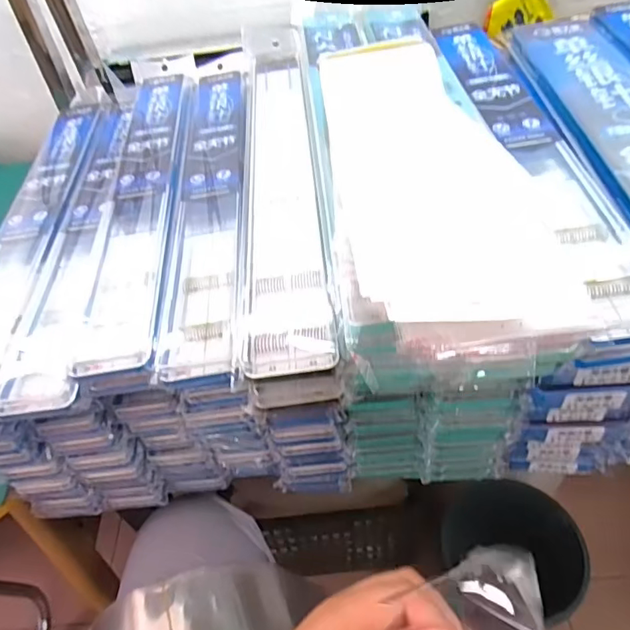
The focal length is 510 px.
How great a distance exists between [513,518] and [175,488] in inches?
24.68

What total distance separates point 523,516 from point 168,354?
75.4cm

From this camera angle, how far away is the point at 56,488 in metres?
0.437

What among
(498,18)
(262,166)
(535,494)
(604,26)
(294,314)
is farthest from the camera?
(535,494)

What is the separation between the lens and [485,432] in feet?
1.248

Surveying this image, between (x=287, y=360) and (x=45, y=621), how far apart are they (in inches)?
41.13

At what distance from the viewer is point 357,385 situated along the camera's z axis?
0.295 meters

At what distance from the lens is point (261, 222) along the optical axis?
39.4 centimetres

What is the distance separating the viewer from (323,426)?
39.8cm

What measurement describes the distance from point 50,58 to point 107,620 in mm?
632

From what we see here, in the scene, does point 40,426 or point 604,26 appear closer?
point 40,426

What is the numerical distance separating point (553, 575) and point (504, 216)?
2.333ft

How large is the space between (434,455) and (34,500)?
0.359 metres

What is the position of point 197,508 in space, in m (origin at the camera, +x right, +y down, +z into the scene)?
(-0.127, 0.209, 0.549)

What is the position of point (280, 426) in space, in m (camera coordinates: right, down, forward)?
(-0.026, 0.086, 0.390)

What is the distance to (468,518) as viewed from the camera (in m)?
0.884

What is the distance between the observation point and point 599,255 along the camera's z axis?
323mm

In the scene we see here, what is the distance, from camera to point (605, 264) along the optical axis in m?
0.318

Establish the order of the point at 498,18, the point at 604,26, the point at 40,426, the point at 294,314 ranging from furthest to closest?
the point at 498,18
the point at 604,26
the point at 40,426
the point at 294,314

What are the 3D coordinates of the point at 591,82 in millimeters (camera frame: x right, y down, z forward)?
(260, -218, 479)

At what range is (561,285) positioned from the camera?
0.311 metres

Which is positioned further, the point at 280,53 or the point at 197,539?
the point at 280,53

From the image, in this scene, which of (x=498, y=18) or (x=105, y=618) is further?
(x=498, y=18)
